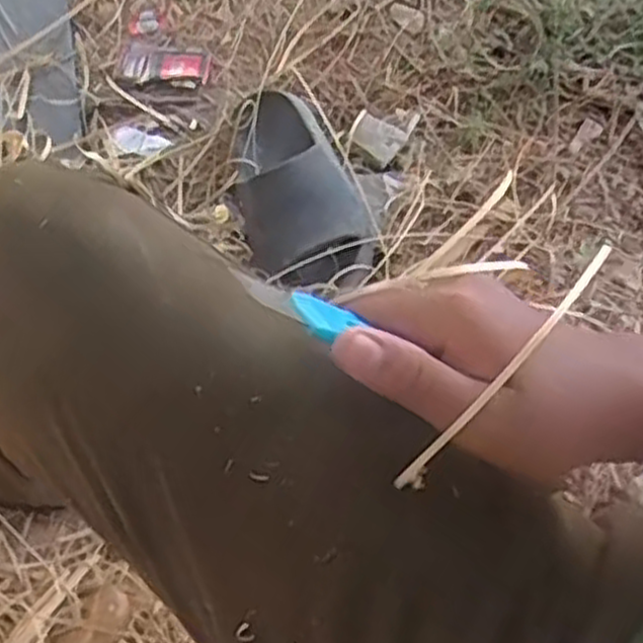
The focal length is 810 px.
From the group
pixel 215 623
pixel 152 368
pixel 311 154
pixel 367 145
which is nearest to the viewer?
pixel 152 368

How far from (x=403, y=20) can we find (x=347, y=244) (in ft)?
1.093

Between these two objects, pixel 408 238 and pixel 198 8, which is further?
pixel 198 8

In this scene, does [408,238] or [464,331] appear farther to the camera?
[408,238]

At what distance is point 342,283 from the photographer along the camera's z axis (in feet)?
2.519

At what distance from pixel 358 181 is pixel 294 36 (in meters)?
0.225

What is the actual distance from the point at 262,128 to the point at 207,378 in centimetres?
58.0

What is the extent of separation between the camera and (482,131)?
0.876m

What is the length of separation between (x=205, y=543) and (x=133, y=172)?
59.7cm

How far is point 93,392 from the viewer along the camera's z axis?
12.53 inches

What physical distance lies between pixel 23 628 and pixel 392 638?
0.429 metres

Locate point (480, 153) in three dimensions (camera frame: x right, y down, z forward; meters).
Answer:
(0.172, -0.182, 0.874)

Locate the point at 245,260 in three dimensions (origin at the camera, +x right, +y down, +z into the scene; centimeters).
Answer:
(-7.7, -6.1, 80.7)

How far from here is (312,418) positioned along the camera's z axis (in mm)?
330

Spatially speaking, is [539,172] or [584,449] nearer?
[584,449]

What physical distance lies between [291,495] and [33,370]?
0.376 ft

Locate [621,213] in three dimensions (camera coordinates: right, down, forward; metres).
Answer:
(0.316, -0.115, 0.862)

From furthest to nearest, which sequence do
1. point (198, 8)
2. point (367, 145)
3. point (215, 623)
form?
point (198, 8), point (367, 145), point (215, 623)

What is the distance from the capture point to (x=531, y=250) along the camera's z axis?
2.752ft

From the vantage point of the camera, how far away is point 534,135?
88.9 cm

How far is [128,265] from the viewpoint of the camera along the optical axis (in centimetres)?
32.2

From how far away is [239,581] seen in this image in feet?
1.120

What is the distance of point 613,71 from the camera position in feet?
2.949
